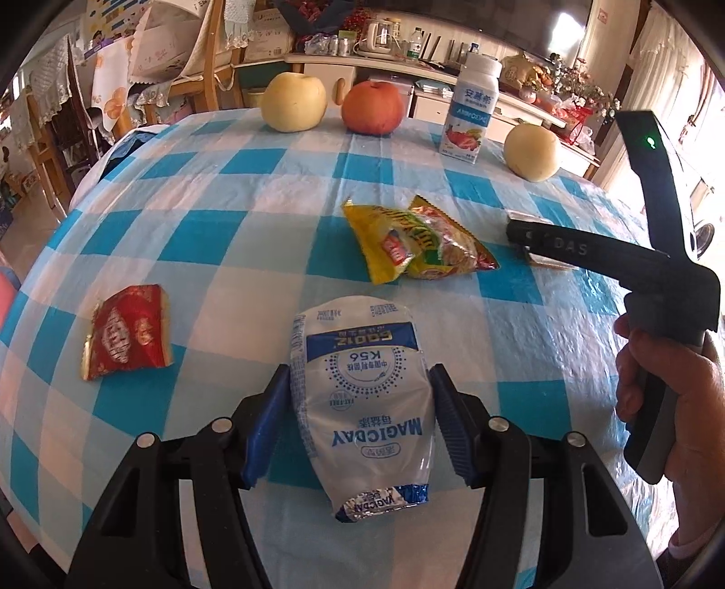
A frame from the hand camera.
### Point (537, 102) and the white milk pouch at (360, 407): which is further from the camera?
point (537, 102)

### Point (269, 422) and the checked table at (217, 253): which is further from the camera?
checked table at (217, 253)

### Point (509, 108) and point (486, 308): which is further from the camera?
point (509, 108)

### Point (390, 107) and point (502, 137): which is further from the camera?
point (502, 137)

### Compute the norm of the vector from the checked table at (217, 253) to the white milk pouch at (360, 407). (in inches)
5.3

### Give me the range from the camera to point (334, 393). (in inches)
3.9

